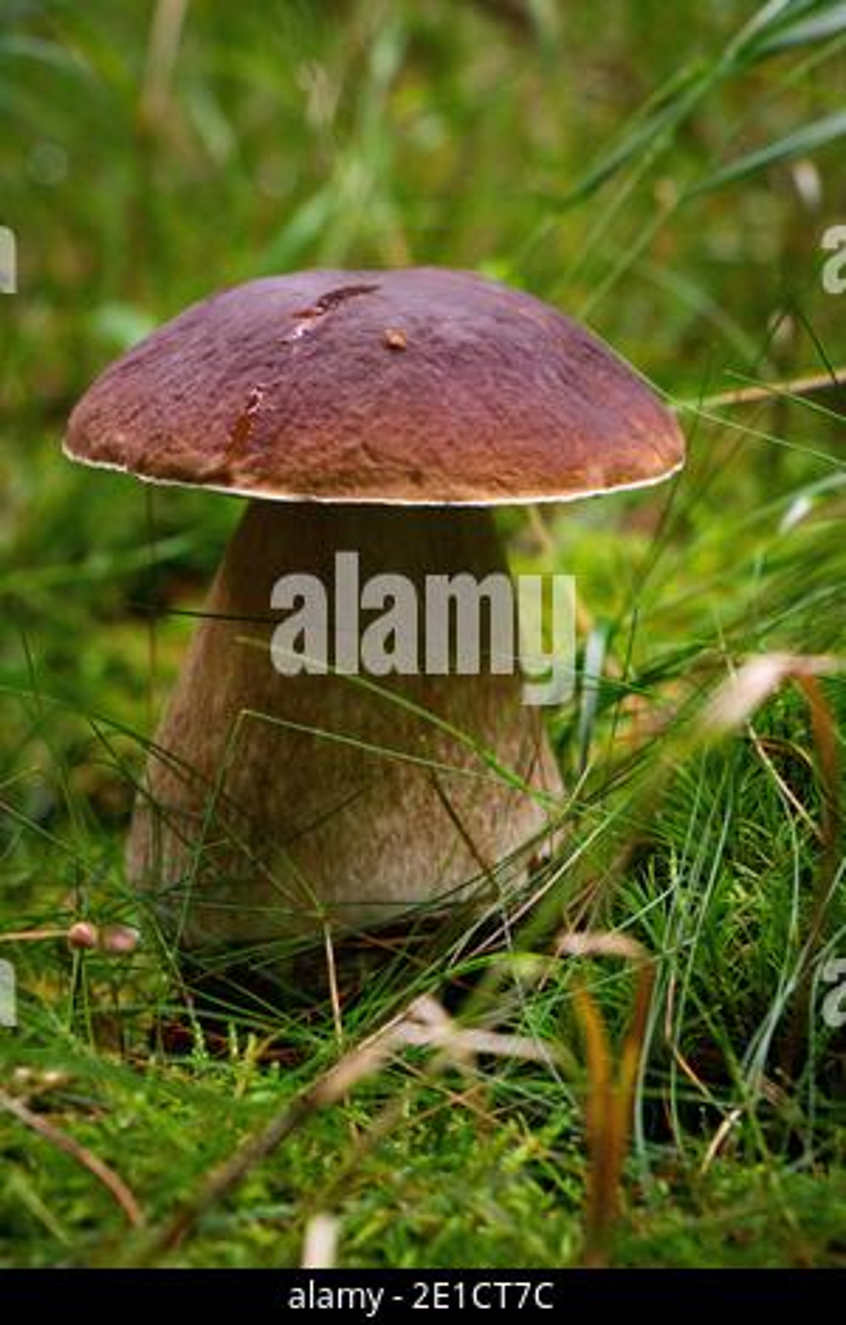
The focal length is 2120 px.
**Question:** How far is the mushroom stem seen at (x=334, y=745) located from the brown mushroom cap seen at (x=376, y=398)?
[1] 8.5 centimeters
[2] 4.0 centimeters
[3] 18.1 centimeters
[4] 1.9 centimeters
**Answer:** [1]

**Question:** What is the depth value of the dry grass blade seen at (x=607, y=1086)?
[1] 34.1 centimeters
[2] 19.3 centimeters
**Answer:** [1]

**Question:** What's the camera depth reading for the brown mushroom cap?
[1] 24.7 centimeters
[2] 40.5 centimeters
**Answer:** [2]

